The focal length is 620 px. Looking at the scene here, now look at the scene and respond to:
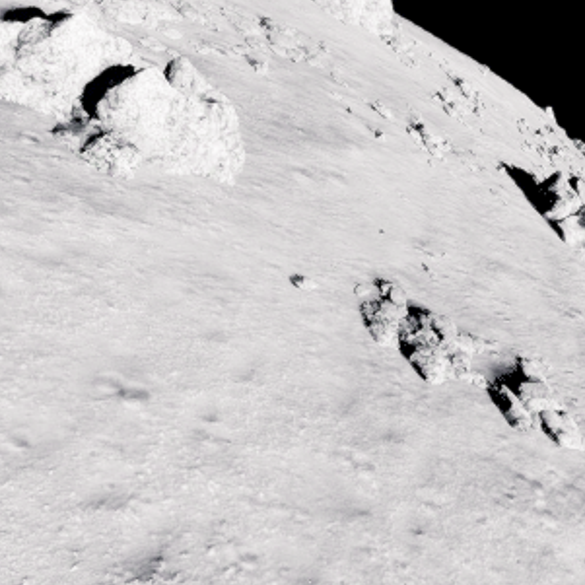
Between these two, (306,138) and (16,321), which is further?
(306,138)

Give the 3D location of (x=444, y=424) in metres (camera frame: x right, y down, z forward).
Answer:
(3.53, 2.98, 14.40)

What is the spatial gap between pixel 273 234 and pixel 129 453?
8255 millimetres

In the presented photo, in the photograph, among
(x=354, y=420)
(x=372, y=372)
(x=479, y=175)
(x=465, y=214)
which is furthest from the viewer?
(x=479, y=175)

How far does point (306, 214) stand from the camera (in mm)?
19140

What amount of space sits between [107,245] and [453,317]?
10130mm

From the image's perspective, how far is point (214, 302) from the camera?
14.1m

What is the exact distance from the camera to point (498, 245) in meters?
25.2

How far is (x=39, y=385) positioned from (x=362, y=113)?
71.7 ft

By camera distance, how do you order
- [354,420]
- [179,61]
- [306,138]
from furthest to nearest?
1. [306,138]
2. [179,61]
3. [354,420]

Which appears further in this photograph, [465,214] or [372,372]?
[465,214]

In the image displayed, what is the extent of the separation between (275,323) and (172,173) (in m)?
5.49

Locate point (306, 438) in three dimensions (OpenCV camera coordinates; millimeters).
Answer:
(352, 2631, 12216)

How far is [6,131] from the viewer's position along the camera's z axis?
15.5 meters

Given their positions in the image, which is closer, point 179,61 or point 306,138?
point 179,61

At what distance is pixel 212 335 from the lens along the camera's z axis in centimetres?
1326

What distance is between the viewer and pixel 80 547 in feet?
29.6

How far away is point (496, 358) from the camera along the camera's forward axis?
17986 mm

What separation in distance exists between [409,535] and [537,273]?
659 inches

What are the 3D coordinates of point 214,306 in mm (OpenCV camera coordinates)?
(-1549, 207, 14002)

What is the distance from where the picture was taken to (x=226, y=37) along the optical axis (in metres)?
27.2

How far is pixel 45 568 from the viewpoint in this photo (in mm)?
8657

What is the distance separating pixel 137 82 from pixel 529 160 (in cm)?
3227
